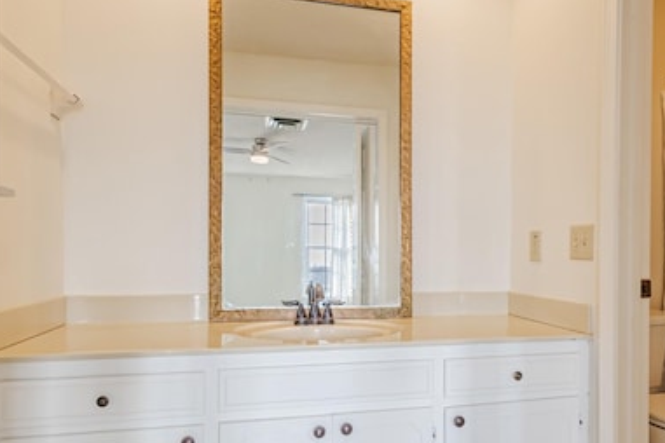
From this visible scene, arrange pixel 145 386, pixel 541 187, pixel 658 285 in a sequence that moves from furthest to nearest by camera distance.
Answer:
pixel 658 285, pixel 541 187, pixel 145 386

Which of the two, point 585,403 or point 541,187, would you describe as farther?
point 541,187

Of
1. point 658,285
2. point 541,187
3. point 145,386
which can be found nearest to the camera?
point 145,386

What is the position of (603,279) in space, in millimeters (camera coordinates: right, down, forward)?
(869, 188, 1555)

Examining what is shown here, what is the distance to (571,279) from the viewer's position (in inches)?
68.4

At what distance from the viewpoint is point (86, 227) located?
194cm

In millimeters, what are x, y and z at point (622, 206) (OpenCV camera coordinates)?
(905, -45, 1521)

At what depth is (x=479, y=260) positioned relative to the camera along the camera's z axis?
2.16 meters

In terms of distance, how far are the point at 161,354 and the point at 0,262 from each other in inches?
19.6

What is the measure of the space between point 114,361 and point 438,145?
1.46 meters

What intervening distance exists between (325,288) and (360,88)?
2.69 ft

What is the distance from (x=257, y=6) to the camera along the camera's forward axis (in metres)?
2.07

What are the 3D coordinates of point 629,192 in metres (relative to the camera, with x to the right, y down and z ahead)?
(0.93, -0.09, 1.53)

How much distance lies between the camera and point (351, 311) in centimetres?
204

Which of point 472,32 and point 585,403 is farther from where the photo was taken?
point 472,32

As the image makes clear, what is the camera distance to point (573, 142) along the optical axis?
1.77 m

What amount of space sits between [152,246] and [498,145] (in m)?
1.47

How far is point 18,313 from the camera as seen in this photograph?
154 centimetres

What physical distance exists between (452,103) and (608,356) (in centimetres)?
119

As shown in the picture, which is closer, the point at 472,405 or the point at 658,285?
the point at 472,405

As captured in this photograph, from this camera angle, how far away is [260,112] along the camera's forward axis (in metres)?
2.03

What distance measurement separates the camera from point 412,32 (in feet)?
7.12

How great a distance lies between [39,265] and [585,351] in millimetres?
1796
